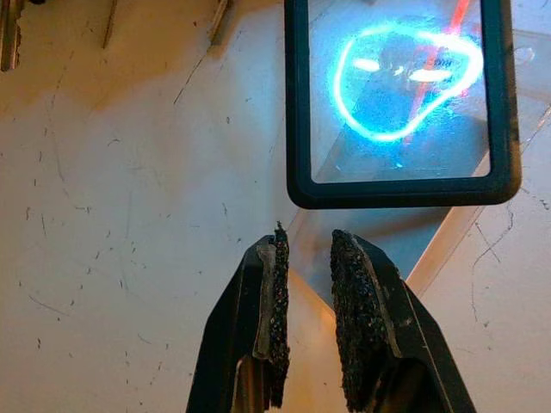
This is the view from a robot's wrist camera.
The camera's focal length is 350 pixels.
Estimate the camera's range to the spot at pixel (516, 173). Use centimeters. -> The spot at pixel (516, 173) sits about 9.2 cm away.
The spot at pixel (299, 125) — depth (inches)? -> 4.5 in, roughly.
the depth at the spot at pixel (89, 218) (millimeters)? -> 173 mm.
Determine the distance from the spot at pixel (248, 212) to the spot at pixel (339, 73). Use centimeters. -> I get 6.9 cm.
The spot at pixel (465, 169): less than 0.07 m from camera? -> No
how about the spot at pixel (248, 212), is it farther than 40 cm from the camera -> No
